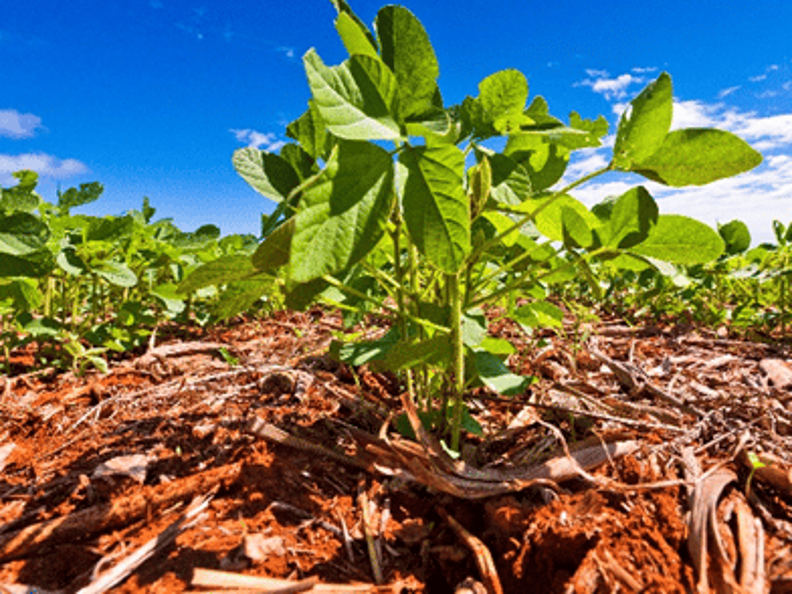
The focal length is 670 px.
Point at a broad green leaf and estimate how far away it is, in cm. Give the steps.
Location: (342, 211)
Edges: (304, 281), (376, 146)
Size in the image = √((376 − 304)² + (281 − 146)²) = 153 px
Actual size ≈ 7.8 cm
Depth = focal length × actual size / size in the image = 670 × 7.8 / 153 = 34.2 cm
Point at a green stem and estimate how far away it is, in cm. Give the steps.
Location: (455, 358)
Edges: (455, 273), (457, 449)
Size in the image = √((457 − 455)² + (449 − 273)²) = 176 px
Actual size ≈ 11.2 cm
Depth = focal length × actual size / size in the image = 670 × 11.2 / 176 = 42.6 cm
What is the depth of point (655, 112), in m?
0.385
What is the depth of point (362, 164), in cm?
34.8
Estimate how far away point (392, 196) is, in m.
0.358
